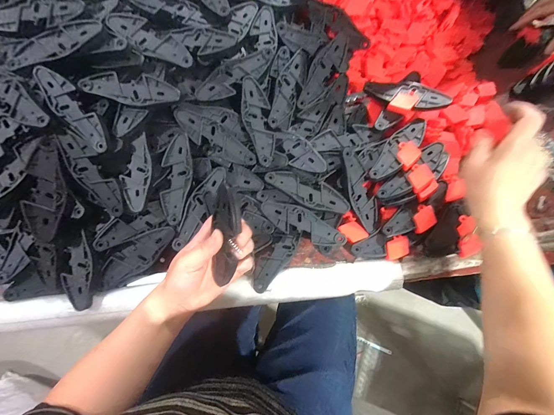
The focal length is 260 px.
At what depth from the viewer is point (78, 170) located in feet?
1.091

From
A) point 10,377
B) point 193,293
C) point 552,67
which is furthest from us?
point 10,377

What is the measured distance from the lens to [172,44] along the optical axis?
13.75 inches

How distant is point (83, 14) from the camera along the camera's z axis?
33.9 cm

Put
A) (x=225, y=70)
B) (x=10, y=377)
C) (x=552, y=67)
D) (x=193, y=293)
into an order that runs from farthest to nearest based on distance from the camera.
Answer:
(x=10, y=377) → (x=552, y=67) → (x=225, y=70) → (x=193, y=293)

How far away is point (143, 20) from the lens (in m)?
0.349

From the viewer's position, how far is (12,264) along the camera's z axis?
33.9cm

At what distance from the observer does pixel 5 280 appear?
33.8cm

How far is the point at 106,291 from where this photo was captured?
1.152 feet

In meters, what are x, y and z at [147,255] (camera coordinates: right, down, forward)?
(-0.174, 0.064, 0.351)

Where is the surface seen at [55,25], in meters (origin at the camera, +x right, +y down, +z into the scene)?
(-0.281, -0.231, 0.331)

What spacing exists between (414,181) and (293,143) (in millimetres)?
180

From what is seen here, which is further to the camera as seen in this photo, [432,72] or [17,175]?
[432,72]

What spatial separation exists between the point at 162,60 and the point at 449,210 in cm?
45.8

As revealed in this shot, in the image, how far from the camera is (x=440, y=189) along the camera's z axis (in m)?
0.390

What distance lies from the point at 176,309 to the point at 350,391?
0.361 m

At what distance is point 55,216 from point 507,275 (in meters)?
0.522

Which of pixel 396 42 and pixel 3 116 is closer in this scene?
pixel 3 116

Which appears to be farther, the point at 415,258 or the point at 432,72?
the point at 432,72

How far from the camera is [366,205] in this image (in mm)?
383

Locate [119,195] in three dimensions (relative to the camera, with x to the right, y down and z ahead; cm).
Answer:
(-20.7, -1.6, 34.3)

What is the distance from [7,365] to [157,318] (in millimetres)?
1446

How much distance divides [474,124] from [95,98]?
55.6cm
